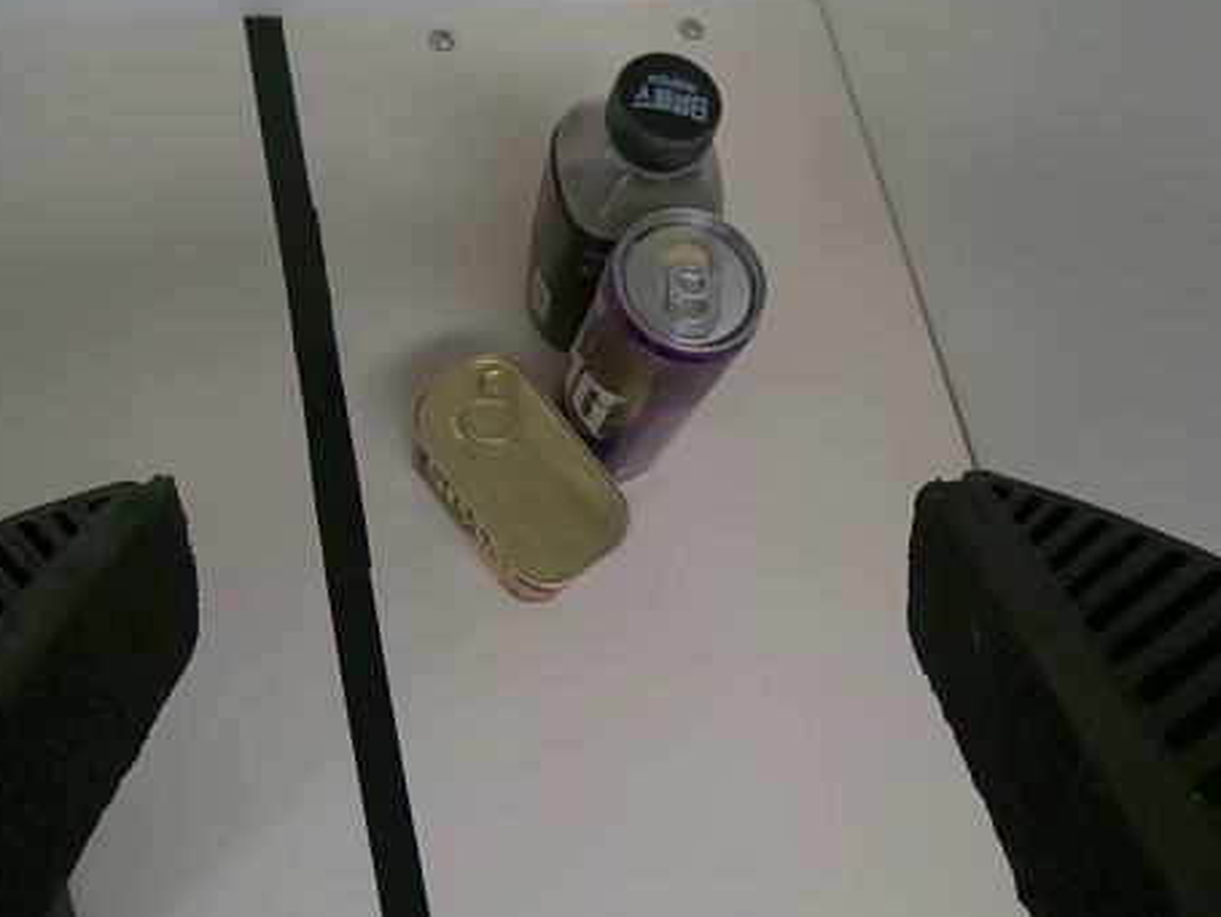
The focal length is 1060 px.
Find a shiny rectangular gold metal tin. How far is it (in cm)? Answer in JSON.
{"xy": [533, 496], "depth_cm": 43.4}
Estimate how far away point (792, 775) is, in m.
0.47
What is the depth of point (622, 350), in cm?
37.1
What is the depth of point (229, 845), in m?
0.41
